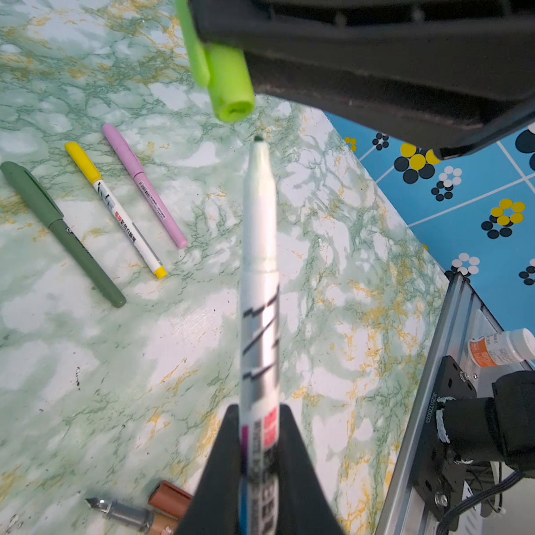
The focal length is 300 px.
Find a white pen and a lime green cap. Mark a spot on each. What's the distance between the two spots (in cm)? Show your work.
White pen: pixel (259, 277), depth: about 7.0 cm
Lime green cap: pixel (227, 78), depth: about 7.2 cm
Offset in the image plane: about 4.5 cm
Depth offset = 7.2 - 7.0 = 0.2 cm
Distance = sqrt(offset in the image plane^2 + depth offset^2) = sqrt(4.5^2 + 0.2^2) = 4.5 cm
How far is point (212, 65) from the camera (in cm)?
7.2
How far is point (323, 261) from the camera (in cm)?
40.2
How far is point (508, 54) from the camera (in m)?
0.06
